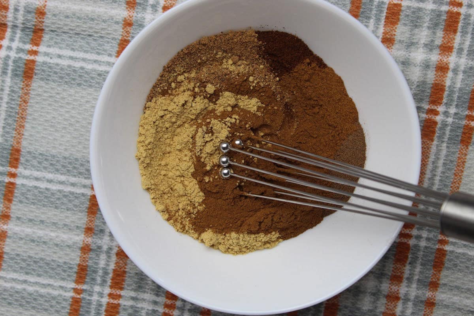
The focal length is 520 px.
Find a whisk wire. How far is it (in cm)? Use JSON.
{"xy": [321, 186], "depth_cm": 23.7}
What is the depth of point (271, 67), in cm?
25.7
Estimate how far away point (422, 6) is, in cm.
27.3
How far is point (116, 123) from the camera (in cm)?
24.4
